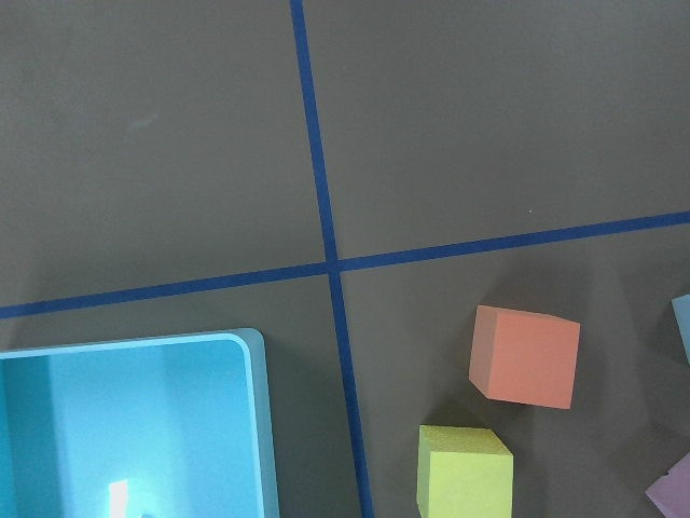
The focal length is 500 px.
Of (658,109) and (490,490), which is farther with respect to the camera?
(658,109)

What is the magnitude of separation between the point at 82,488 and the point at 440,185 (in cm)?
44.5

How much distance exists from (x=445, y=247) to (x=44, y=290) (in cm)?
38.4

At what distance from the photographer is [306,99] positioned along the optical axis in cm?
47.2

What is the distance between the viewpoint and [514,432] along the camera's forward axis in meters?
0.473

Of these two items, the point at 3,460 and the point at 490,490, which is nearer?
the point at 490,490

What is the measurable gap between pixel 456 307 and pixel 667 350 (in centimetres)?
20.4

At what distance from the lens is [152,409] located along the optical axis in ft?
1.553

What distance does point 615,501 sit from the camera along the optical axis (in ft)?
1.557

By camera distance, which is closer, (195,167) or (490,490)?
(490,490)

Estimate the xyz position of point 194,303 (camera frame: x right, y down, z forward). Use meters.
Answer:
(-0.143, 0.040, 0.475)

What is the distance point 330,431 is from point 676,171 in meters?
0.408

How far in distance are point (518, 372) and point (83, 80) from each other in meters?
0.476

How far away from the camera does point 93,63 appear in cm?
47.5

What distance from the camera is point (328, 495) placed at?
0.477 m

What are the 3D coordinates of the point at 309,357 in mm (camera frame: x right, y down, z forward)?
(-33, 92, 474)

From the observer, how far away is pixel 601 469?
0.474m

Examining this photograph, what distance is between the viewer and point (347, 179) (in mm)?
472

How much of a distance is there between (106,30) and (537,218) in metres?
0.446

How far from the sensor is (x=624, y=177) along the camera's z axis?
46.9 cm

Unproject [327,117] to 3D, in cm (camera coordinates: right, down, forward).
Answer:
(-1.7, -13.6, 47.2)
